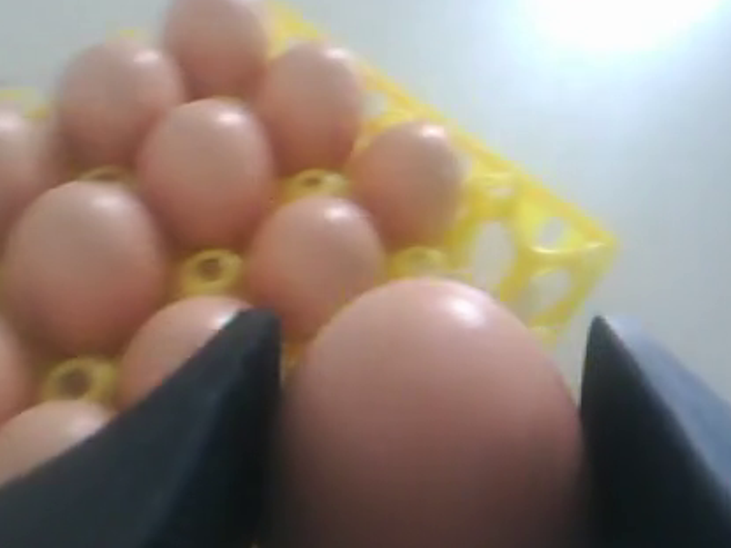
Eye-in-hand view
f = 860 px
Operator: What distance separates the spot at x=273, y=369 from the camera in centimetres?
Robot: ~11.5 cm
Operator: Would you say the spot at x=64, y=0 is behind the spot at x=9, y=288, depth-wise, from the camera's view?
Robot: yep
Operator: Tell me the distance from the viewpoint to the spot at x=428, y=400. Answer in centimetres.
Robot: ~10.6 cm
